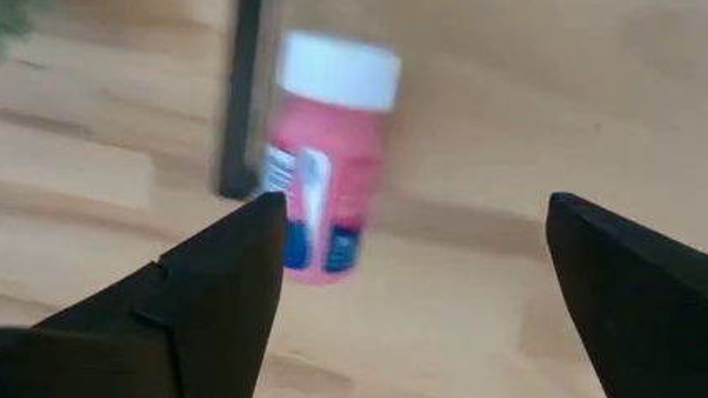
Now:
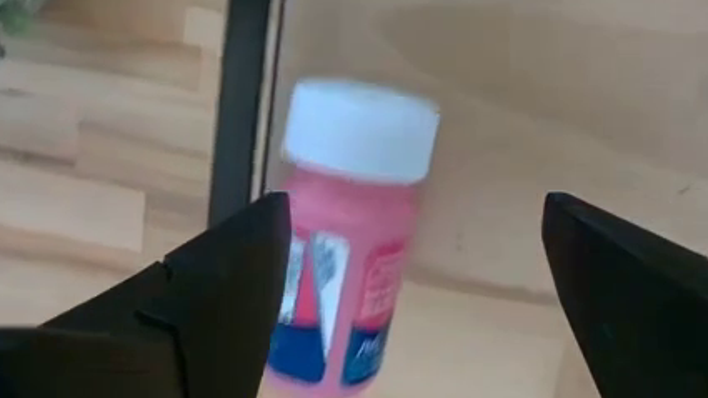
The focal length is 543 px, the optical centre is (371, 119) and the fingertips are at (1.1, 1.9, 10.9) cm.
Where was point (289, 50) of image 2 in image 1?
[286, 20]
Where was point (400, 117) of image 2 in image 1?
[372, 62]
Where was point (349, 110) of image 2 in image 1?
[333, 56]
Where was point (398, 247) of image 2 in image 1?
[369, 163]
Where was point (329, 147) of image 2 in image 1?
[315, 81]
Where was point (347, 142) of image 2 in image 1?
[330, 78]
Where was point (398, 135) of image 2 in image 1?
[369, 75]
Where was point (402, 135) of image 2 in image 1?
[372, 75]
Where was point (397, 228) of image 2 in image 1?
[366, 146]
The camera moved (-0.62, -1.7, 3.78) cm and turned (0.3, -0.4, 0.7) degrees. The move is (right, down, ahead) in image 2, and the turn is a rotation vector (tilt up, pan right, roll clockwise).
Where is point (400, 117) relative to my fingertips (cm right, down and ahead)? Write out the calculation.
Same point in image 1: (372, 62)
Lens distortion: small
With the camera's turn undone = (372, 62) rotated by (-0.3, 0.4, -0.7) degrees = (375, 65)
Disparity in y = 65 - 117 = -52 px
Pixels from centre = 65 - 119 = -54 px
Depth = (focal length · move down - pixels from centre · move ahead) / disparity = (543 · (-1.7) - (-54) · 3.78) / (-52) = (-923.1 - (-204.12)) / (-52) = -718.98 / (-52) = 13.8 cm
Right of the camera = (x - centre x) · depth / focal length = (400 - 371) · 13.8 / 543 = 0.7 cm
Down from the camera = (y - centre y) · depth / focal length = (117 - 119) · 13.8 / 543 = -0.1 cm
From the fingertips = (right, down, depth) - fingertips = (0.7, -0.1, 13.8) - (1.1, 1.9, 10.9) = (-0.4, -2.0, 2.9) cm
If I closed now, would that point be between the fingertips? no
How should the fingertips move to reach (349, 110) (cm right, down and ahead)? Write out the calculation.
Same point in image 1: (333, 56)
Lens distortion: small
With the camera's turn undone = (333, 56) rotated by (-0.3, 0.4, -0.7) degrees = (336, 59)
Disparity in y = 59 - 110 = -51 px
Pixels from centre = 59 - 119 = -60 px
Depth = (focal length · move down - pixels from centre · move ahead) / disparity = (543 · (-1.7) - (-60) · 3.78) / (-51) = (-923.1 - (-226.8)) / (-51) = -696.3 / (-51) = 13.7 cm
Right of the camera = (x - centre x) · depth / focal length = (349 - 371) · 13.7 / 543 = -0.6 cm
Down from the camera = (y - centre y) · depth / focal length = (110 - 119) · 13.7 / 543 = -0.2 cm
From the fingertips = (right, down, depth) - fingertips = (-0.6, -0.2, 13.7) - (1.1, 1.9, 10.9) = (-1.7, -2.1, 2.8) cm
If I closed now, would that point be between the fingertips? no
